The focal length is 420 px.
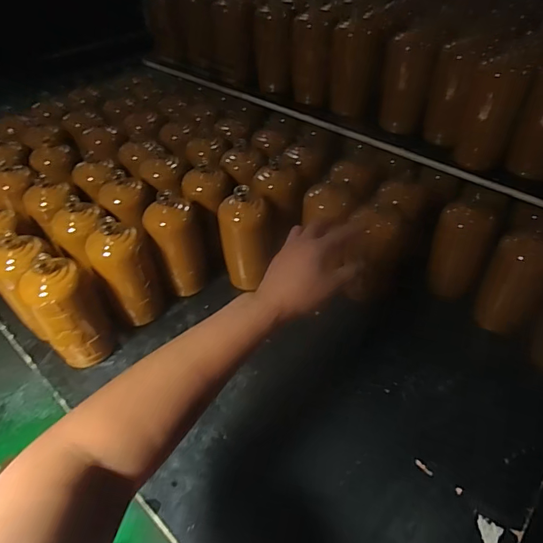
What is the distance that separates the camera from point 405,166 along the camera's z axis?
0.80m

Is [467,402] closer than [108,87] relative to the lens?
Yes

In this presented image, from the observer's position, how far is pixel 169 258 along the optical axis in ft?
2.34

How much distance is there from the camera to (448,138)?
74.0cm

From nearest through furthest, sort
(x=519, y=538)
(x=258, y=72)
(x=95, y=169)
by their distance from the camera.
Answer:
1. (x=519, y=538)
2. (x=95, y=169)
3. (x=258, y=72)

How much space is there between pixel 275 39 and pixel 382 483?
32.90 inches

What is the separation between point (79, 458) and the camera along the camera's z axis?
0.30 m

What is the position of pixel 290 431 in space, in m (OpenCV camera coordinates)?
(0.026, 0.211, 0.561)

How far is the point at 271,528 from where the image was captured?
489mm

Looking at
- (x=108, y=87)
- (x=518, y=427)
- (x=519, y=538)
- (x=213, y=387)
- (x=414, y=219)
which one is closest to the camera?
(x=213, y=387)

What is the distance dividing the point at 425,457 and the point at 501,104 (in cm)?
52.1

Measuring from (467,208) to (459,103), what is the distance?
0.672 ft

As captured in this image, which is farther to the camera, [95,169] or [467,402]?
[95,169]

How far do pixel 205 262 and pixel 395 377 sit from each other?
1.236 ft

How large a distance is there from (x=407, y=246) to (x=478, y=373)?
218 mm

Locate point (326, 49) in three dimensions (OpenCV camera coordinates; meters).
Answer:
(0.107, -0.434, 0.800)

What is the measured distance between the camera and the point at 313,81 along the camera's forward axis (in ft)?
2.81

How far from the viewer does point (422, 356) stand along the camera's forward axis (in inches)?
24.56

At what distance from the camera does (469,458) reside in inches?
20.91

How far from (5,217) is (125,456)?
52.5cm

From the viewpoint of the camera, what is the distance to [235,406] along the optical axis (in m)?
0.60

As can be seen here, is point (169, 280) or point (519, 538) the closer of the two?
point (519, 538)

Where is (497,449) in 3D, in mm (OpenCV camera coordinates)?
(293, 231, 536)
